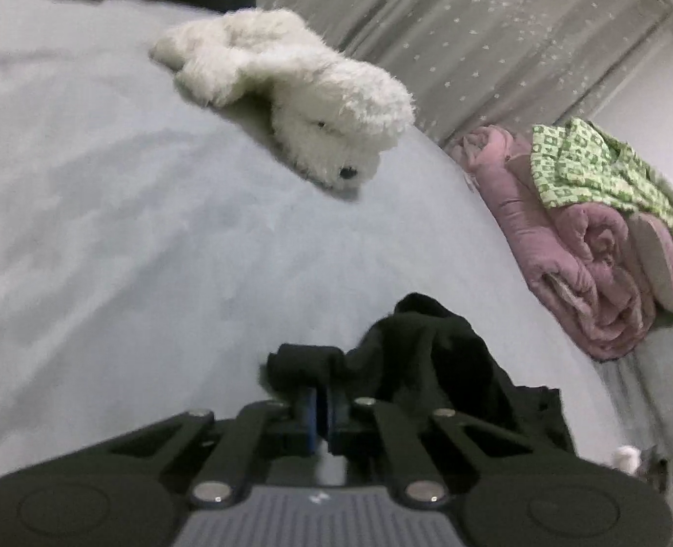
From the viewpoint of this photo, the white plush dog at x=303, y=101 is 28.2 centimeters away.
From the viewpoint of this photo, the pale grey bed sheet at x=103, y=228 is 13.6 centimeters away.
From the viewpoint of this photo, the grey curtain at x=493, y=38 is 168.5 centimeters away.
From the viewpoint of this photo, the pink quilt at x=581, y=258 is 72.8 centimeters away.
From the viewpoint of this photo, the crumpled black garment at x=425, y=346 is 17.3 centimeters away.
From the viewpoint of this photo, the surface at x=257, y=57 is 26.6 centimeters away.
